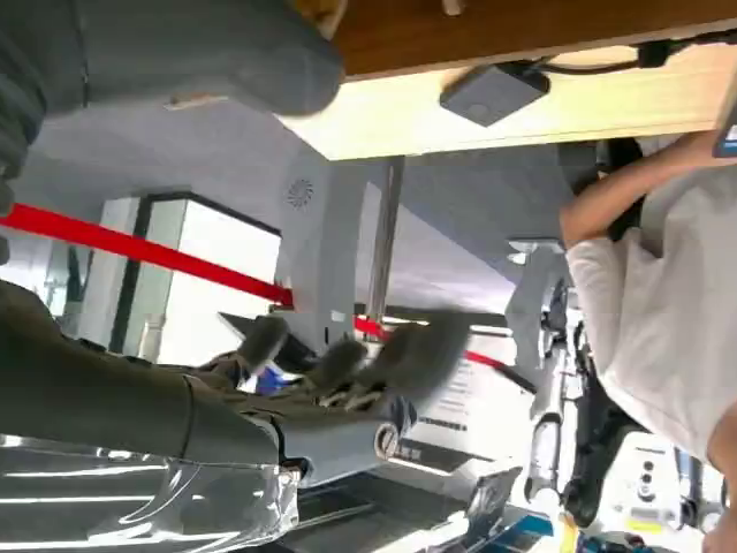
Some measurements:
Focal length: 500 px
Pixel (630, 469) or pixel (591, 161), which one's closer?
pixel (591, 161)
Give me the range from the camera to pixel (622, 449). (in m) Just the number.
1.65
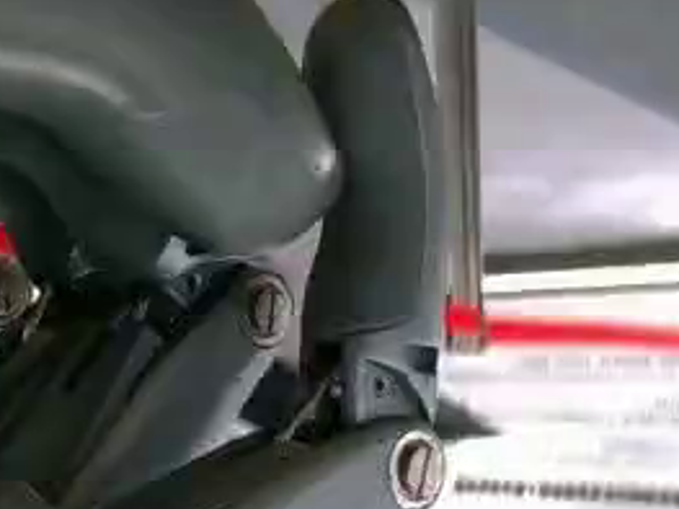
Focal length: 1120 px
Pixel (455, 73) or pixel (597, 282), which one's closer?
pixel (455, 73)
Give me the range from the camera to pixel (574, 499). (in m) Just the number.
7.44
